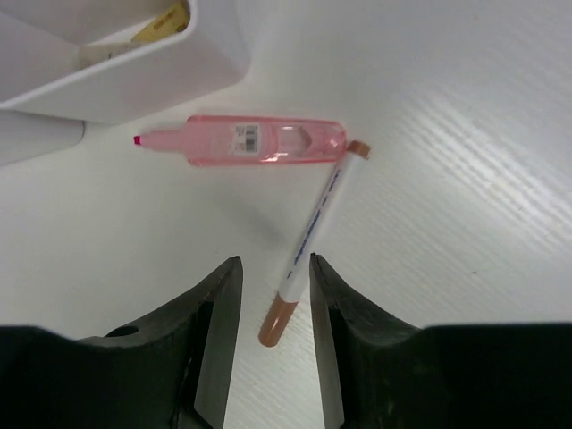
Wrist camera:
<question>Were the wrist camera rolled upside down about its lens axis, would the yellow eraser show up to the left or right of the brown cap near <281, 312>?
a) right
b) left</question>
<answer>a)</answer>
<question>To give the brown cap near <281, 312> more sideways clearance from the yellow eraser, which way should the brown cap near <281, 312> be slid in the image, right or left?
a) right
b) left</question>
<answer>a)</answer>
